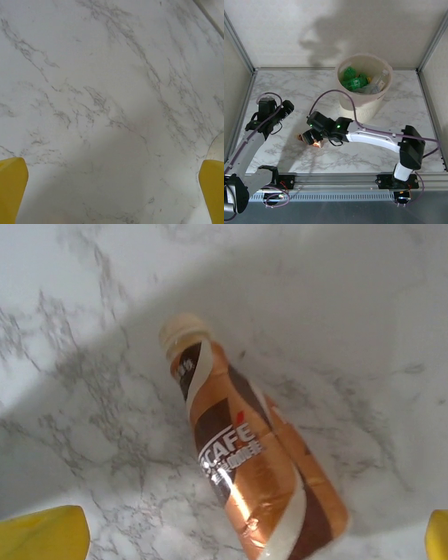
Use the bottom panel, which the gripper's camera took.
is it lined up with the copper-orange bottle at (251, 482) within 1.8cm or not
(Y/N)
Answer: N
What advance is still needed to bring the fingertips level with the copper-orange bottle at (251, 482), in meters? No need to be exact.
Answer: 0.07m
